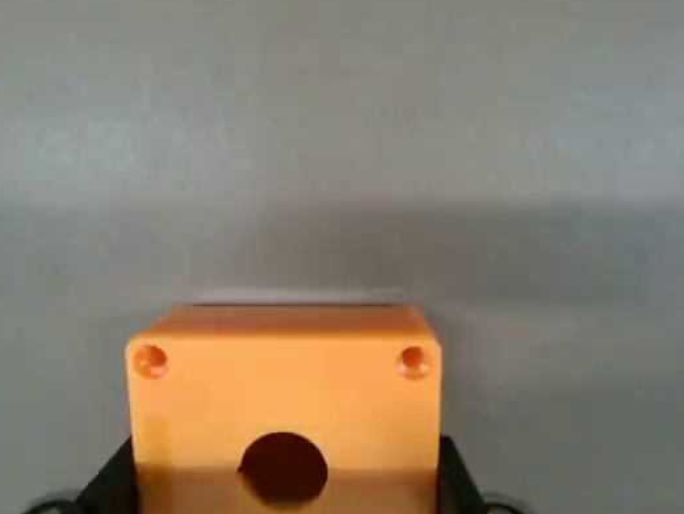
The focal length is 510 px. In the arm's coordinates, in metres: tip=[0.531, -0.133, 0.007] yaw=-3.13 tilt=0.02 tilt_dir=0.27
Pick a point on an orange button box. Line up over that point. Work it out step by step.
Orange button box: pixel (284, 393)
Where the gripper would land: (294, 447)
Gap right in the picture ≈ 0.001 m
Gap up in the picture ≈ 0.028 m
Picture right, in the arm's axes = (cos(yaw), sin(yaw)) = (cos(-3.13), sin(-3.13)) = (-1.000, -0.012)
Picture up, in the arm's axes = (-sin(yaw), cos(yaw)) = (0.012, -1.000)
Move = gap right * picture right + gap up * picture up = 0.001 * (-1.000, -0.012) + 0.028 * (0.012, -1.000) = (-0.001, -0.028) m
Goal = tip + move = (0.531, -0.133) + (-0.001, -0.028) = (0.530, -0.161) m
Distance to move = sqrt((-0.001)^2 + (-0.028)^2) = 0.028 m
Lined up to begin with (within 0.02 m)? 0.028 >= 0.02, so no
